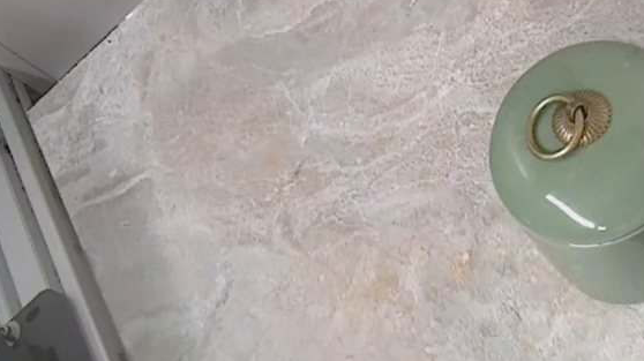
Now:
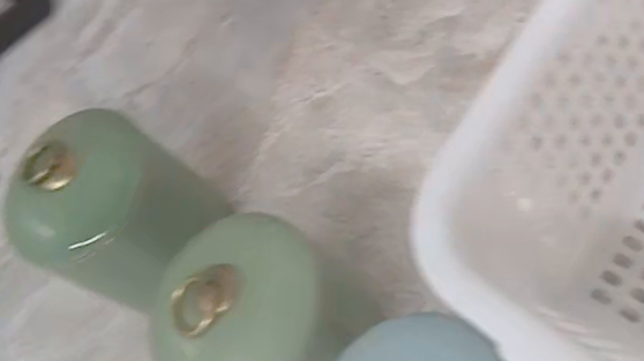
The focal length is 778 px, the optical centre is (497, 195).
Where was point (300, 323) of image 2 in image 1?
out of view
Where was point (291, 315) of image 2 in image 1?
out of view
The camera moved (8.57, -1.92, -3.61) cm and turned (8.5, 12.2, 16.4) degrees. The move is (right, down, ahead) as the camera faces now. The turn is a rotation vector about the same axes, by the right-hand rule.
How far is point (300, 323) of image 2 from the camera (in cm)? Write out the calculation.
Match in image 1: out of view, so can't triangulate
Depth: about 32.2 cm
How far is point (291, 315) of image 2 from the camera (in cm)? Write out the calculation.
Match in image 1: out of view, so can't triangulate
Depth: about 32.3 cm
